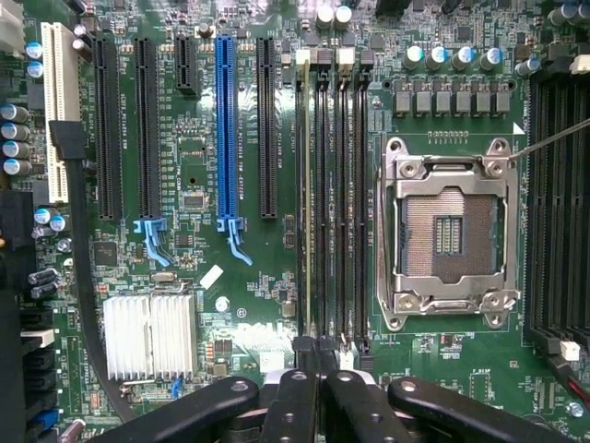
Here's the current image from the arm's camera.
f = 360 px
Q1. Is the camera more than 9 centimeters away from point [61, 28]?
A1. Yes

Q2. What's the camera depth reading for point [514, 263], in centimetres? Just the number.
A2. 19.5

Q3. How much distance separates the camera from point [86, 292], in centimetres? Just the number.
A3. 18.6

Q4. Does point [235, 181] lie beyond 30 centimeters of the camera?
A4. No

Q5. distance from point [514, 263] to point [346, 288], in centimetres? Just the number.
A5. 9.3

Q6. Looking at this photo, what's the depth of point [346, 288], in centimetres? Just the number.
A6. 19.2

